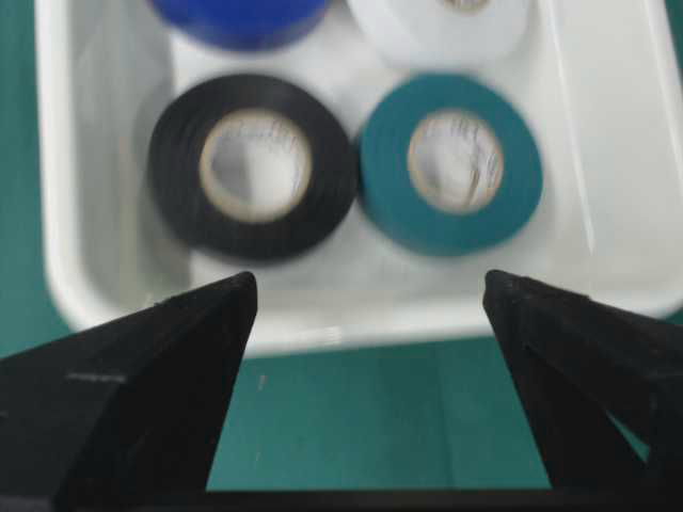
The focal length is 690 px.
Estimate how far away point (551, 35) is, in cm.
29.7
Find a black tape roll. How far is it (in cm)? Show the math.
Position in the image: (203, 224)
Opposite edges: (148, 154), (356, 179)
Size in the image = sqrt((356 - 148)^2 + (179 - 154)^2) = 209 px
True size ≈ 7.0 cm
Depth = focal length * true size / size in the image = 690 * 7.0 / 209 = 23.1 cm
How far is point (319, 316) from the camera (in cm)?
20.9
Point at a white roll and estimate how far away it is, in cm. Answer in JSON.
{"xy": [425, 34], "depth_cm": 26.1}
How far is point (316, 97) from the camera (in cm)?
24.4
